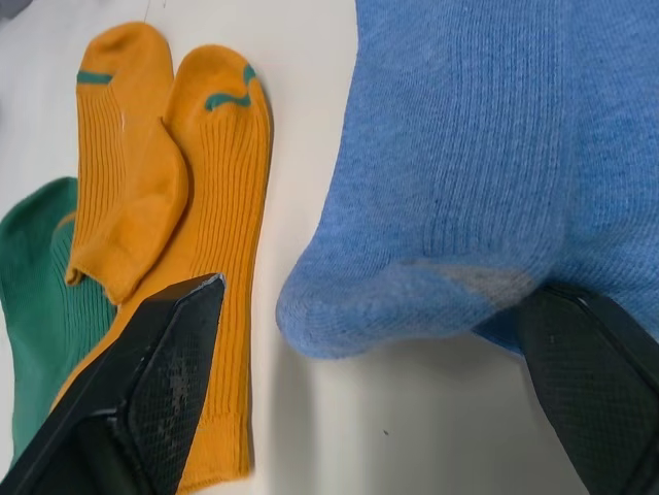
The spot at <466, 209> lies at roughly 0.10 m from the camera.
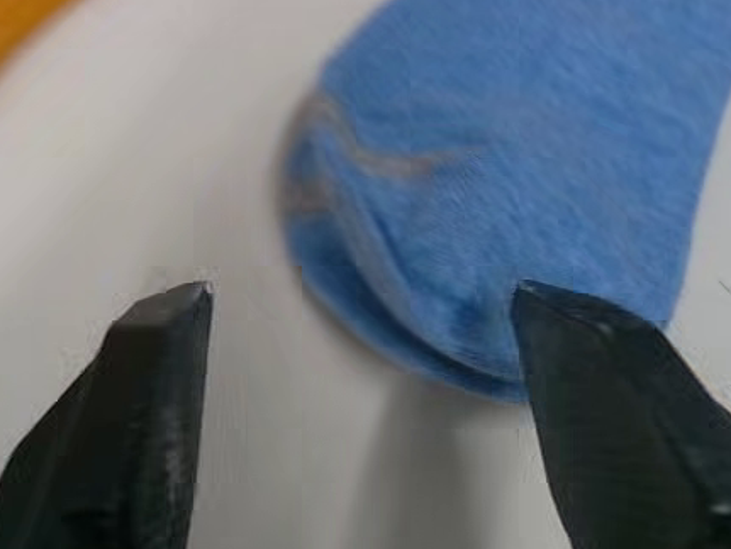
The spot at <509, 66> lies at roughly 0.15 m from the camera.
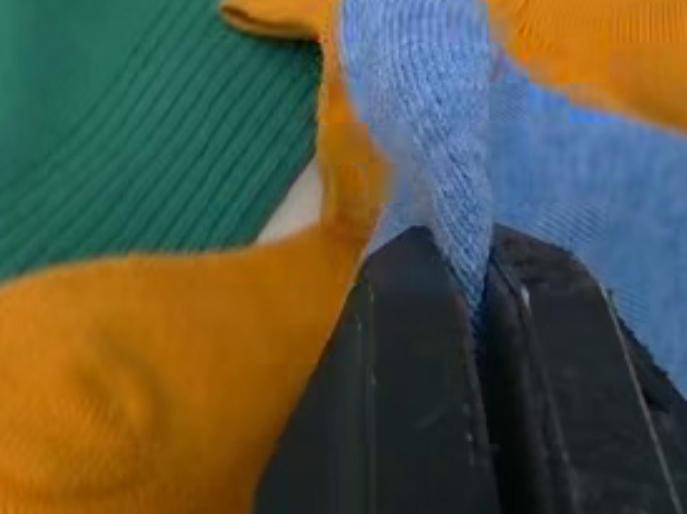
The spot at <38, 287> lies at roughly 0.13 m from the camera.
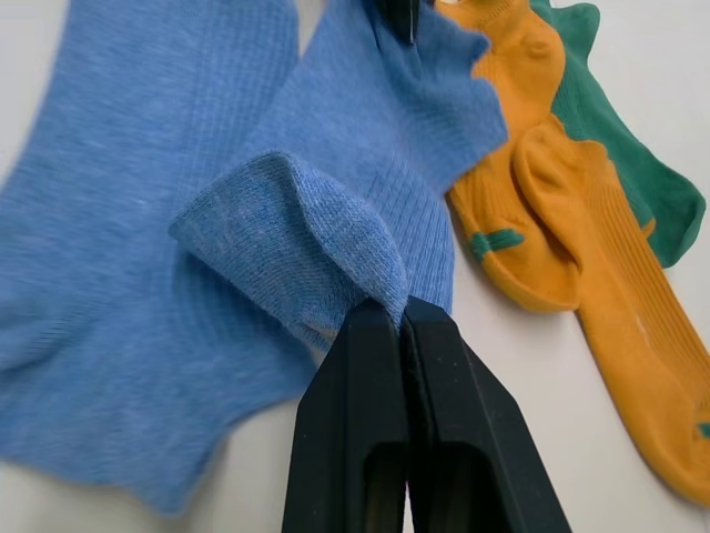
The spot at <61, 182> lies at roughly 0.12 m from the camera.
